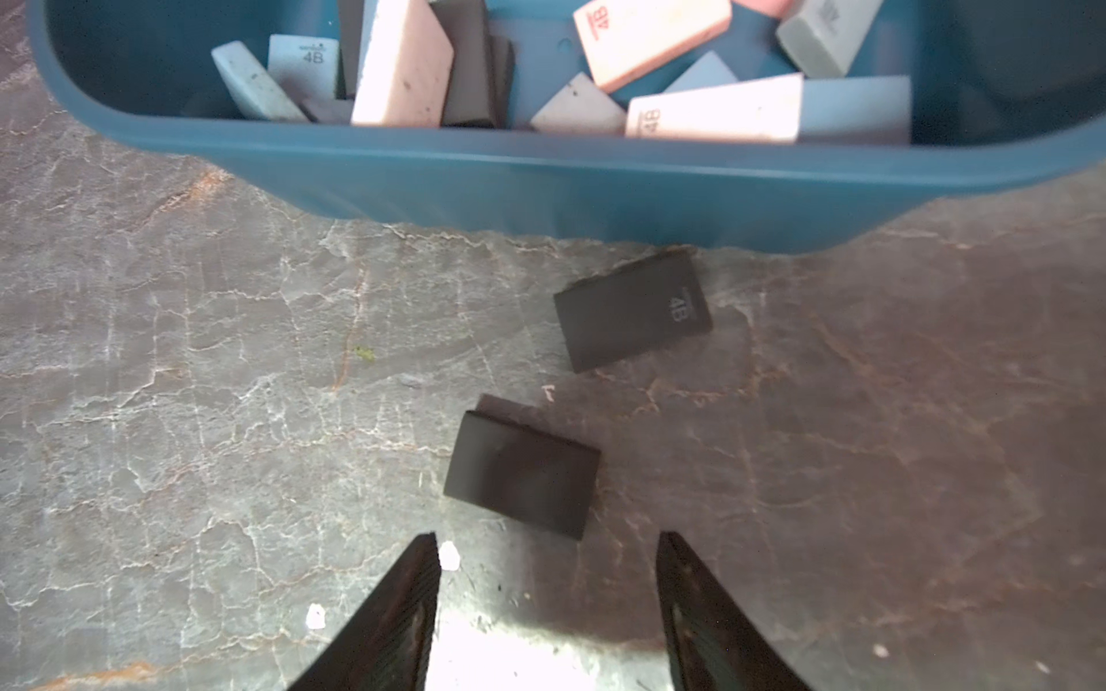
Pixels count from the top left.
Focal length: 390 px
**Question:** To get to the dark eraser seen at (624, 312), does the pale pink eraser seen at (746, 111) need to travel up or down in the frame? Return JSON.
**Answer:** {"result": "down"}

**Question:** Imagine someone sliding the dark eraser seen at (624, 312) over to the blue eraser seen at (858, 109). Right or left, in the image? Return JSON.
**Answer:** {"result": "right"}

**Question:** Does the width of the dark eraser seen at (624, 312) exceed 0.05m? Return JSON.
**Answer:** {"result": false}

